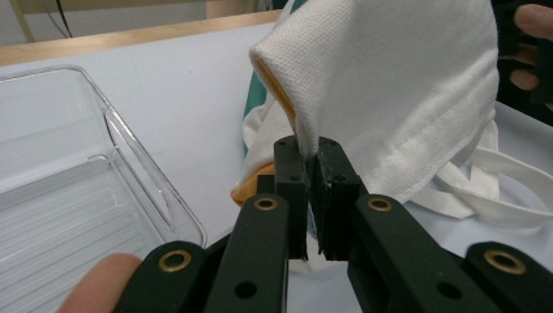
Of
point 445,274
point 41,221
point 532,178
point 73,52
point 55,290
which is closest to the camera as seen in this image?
point 445,274

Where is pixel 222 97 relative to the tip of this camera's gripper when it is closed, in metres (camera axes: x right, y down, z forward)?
(-0.069, -0.067, 0.198)

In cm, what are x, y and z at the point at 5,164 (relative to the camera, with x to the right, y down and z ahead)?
(-20.3, 0.6, 21.1)

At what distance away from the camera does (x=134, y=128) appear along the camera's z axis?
0.844 ft

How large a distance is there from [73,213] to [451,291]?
0.222 meters

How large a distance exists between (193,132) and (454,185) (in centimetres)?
24.0

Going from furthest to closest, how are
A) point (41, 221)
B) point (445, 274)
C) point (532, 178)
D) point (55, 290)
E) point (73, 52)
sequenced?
point (73, 52) > point (532, 178) > point (41, 221) > point (55, 290) > point (445, 274)

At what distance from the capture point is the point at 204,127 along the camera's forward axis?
0.887 ft

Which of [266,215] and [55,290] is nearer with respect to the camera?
[266,215]

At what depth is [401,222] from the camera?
0.066 m

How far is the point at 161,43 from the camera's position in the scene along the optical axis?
0.377 m

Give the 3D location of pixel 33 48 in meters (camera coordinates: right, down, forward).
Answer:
(-0.308, -0.137, 0.356)

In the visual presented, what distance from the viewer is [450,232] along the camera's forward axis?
0.225 m

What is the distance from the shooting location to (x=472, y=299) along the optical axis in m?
0.048

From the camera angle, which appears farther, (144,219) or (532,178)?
(532,178)

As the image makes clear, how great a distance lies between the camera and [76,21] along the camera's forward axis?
1.344 metres

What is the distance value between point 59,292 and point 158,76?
0.234 m

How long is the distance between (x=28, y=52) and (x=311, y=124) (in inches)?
16.67

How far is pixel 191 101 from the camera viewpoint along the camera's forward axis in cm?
29.7

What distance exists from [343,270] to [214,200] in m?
0.105

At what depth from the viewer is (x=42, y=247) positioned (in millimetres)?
174

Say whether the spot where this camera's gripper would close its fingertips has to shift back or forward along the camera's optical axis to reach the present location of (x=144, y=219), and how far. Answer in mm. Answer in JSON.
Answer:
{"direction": "forward", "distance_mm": 84}

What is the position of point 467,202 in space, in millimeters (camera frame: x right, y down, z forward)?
(166, 40, 244)

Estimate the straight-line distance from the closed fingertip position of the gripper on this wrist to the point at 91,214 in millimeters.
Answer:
164

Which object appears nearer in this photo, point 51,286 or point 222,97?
point 51,286

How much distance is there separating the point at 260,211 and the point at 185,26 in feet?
1.589

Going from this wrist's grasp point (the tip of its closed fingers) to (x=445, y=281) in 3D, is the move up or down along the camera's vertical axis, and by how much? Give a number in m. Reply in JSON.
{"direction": "down", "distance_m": 0.020}
